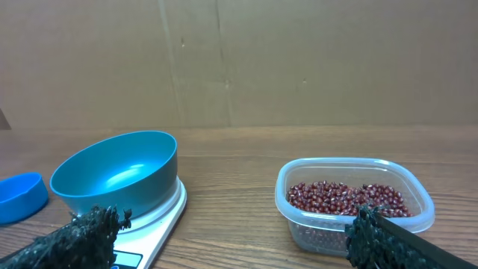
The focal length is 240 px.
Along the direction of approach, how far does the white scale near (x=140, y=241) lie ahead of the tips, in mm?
147 mm more.
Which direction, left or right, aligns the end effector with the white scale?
left
